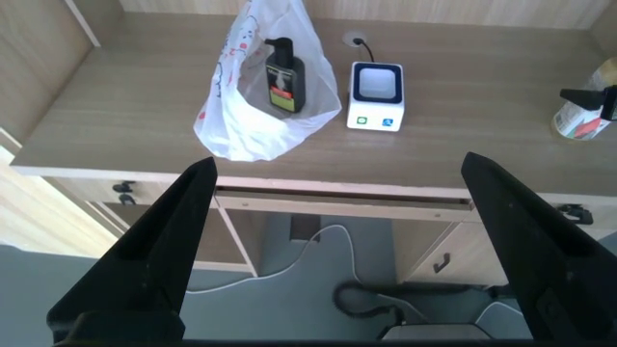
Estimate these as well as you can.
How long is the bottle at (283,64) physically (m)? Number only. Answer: 0.128
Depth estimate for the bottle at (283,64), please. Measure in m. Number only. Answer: 0.521
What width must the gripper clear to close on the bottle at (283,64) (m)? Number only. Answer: 0.065
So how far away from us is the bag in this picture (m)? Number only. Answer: 0.471
